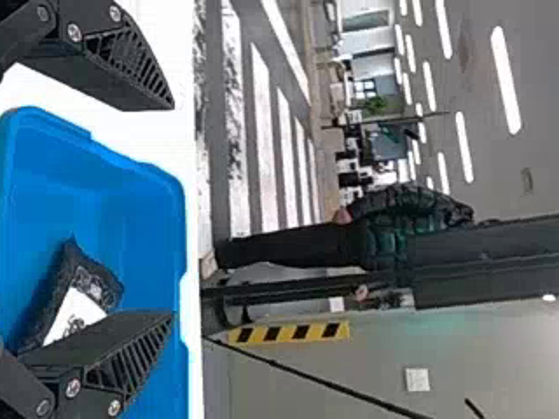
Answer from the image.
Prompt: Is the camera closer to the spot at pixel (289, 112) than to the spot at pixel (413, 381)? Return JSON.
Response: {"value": false}

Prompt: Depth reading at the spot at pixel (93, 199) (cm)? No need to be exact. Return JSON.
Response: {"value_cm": 44}

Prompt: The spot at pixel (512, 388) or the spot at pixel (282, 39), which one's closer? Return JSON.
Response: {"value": "spot at pixel (512, 388)"}

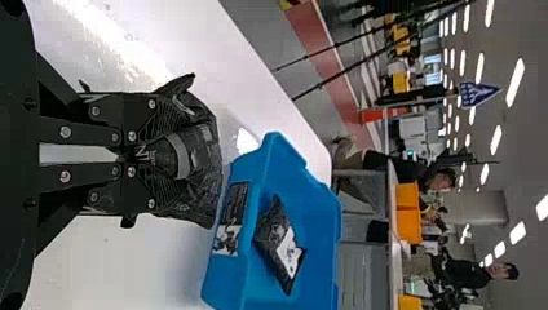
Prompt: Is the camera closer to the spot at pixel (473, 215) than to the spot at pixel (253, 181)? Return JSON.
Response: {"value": false}

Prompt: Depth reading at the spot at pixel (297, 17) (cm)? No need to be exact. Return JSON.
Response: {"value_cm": 271}

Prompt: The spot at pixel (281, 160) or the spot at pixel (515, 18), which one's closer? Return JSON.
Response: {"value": "spot at pixel (281, 160)"}

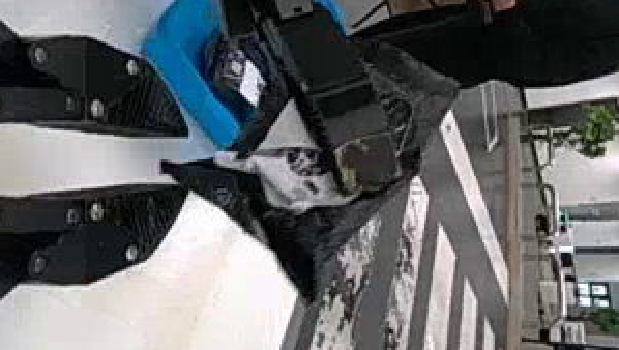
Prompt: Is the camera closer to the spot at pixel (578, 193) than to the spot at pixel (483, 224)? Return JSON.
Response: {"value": false}

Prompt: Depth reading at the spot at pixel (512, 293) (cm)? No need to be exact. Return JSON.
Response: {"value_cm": 633}

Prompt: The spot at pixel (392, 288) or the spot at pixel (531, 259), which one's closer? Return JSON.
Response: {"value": "spot at pixel (392, 288)"}

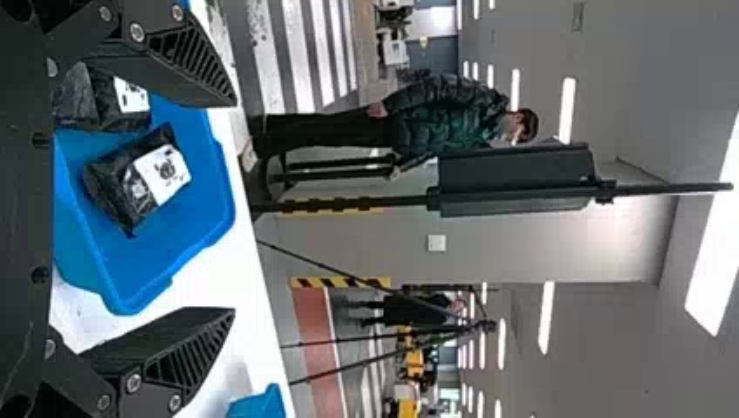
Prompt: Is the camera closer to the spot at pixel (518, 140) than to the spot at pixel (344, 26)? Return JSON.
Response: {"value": true}

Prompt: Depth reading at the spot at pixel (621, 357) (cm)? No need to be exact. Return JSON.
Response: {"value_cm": 312}

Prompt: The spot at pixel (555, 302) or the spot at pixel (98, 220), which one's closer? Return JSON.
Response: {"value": "spot at pixel (98, 220)"}

